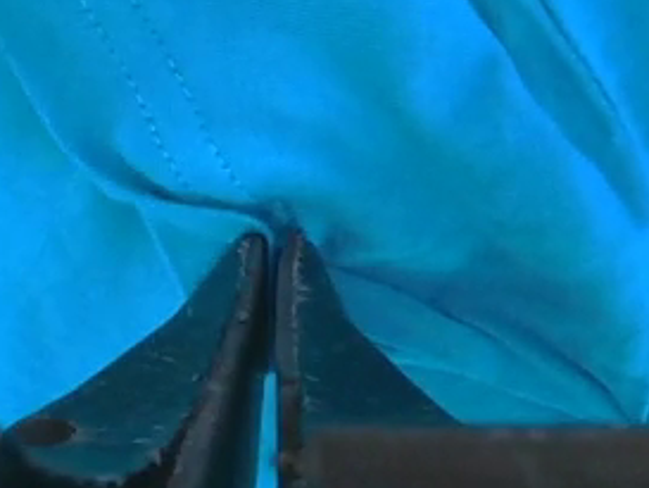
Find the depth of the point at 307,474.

3.4 cm

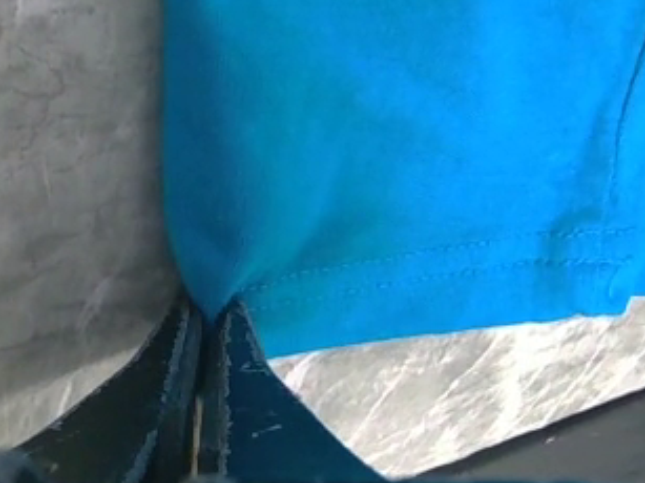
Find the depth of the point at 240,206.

13.0 cm

